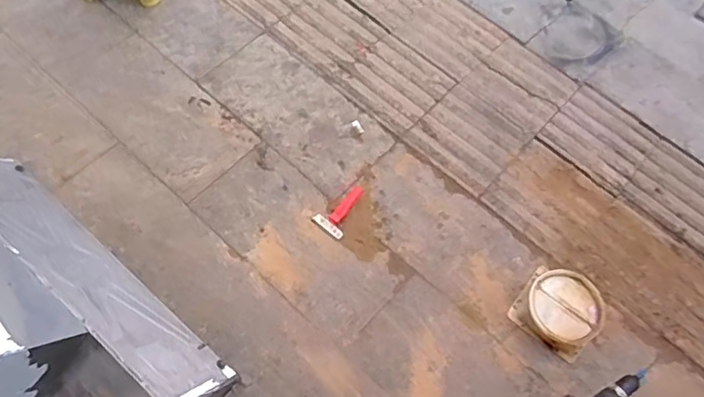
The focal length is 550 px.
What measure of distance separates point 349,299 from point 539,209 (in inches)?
25.00

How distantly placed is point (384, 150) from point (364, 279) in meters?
0.410

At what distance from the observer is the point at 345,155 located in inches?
63.66

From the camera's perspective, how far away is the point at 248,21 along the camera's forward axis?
72.17 inches

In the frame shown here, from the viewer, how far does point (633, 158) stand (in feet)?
5.865

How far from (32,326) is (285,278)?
60.1cm

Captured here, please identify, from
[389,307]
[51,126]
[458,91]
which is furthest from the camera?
[458,91]

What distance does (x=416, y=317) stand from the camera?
1424mm

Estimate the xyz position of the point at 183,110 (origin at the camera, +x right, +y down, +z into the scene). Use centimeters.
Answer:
(-50.9, -26.6, 164.2)

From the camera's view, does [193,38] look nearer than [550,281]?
No

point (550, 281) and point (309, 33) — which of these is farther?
point (309, 33)

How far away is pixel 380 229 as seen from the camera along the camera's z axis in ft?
4.992

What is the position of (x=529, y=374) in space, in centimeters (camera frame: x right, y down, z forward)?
(45.1, 44.7, 138.1)

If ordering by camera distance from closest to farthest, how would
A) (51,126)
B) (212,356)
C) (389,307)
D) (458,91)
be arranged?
(212,356) → (389,307) → (51,126) → (458,91)

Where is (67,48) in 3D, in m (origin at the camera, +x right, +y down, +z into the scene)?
(-0.890, -0.469, 1.699)

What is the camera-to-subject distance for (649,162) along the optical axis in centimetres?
177.0

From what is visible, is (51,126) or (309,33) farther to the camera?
(309,33)

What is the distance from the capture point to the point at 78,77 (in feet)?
5.424

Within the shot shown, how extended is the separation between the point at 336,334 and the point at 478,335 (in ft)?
1.211

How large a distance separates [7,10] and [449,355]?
1748mm

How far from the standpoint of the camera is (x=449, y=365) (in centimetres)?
137.6

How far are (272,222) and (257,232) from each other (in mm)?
48

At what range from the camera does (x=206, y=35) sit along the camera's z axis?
5.887 ft
